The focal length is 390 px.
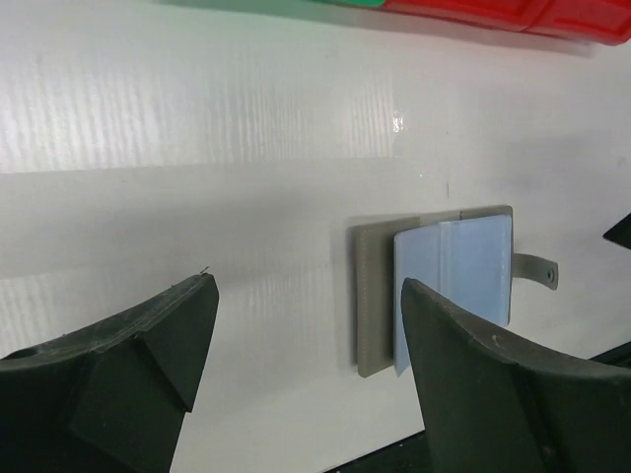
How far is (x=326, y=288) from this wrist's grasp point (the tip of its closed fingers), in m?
0.104

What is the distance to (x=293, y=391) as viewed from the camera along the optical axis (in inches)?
9.92

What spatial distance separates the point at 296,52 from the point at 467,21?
0.403 ft

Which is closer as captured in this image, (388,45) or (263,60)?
(263,60)

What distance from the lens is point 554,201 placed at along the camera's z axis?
0.344 meters

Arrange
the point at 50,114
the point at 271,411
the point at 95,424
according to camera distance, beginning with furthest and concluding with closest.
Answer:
the point at 271,411, the point at 50,114, the point at 95,424

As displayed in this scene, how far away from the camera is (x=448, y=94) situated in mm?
274

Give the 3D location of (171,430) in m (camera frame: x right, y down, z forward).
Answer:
(-0.041, 0.052, 0.105)

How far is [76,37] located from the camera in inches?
6.89

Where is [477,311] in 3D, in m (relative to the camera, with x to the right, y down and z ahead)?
(0.128, 0.058, 0.312)

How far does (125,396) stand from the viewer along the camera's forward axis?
0.081 meters

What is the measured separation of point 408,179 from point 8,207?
0.745 feet

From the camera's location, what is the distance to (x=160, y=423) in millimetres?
98

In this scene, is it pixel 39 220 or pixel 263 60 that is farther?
pixel 263 60

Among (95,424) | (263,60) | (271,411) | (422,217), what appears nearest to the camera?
(95,424)

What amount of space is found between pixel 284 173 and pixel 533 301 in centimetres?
26.6

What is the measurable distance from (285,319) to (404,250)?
96 mm

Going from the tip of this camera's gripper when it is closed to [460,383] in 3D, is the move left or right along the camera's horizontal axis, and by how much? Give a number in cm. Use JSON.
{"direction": "right", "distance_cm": 3.5}

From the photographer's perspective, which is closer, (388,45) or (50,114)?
(50,114)

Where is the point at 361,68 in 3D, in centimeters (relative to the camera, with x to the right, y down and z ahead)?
(2.6, -10.8, 24.1)

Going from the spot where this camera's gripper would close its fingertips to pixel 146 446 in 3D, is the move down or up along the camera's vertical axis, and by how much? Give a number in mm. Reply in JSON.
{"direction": "down", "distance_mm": 33}

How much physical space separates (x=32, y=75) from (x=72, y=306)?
0.109 metres

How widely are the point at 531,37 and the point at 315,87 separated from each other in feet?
0.656

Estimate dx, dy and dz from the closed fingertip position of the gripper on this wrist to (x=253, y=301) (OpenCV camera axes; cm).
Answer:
(-3.5, 2.0, 8.2)

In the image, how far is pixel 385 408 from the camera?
0.948 ft

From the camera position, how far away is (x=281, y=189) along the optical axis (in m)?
0.230

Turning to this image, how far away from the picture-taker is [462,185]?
29.3cm
